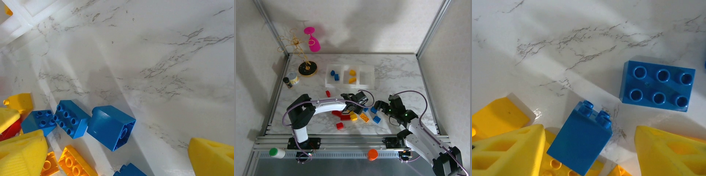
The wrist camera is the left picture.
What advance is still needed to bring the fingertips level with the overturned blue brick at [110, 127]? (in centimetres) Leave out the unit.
4.6

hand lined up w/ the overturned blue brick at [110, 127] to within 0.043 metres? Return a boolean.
True

